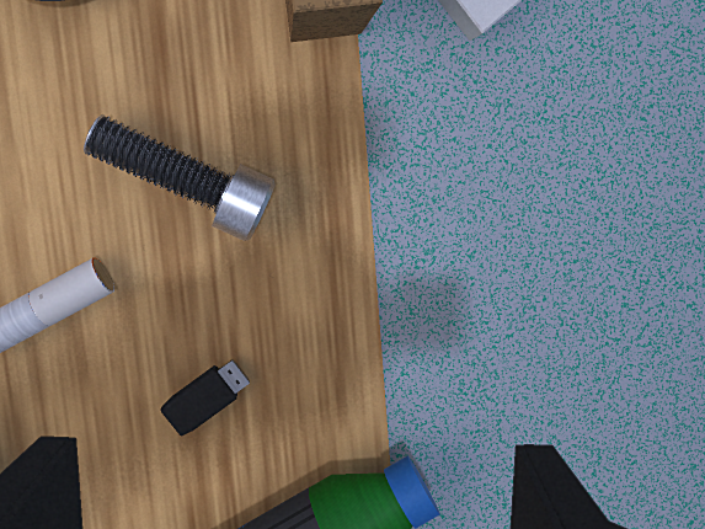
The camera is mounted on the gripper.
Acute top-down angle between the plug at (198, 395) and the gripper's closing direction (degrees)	36
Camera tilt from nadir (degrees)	11
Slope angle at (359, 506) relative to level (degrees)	50
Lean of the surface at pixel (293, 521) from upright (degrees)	26
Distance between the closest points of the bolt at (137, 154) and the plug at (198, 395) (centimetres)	5.9
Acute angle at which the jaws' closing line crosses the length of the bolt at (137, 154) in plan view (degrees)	25
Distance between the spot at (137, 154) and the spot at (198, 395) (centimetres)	11.6
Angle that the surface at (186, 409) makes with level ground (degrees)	0
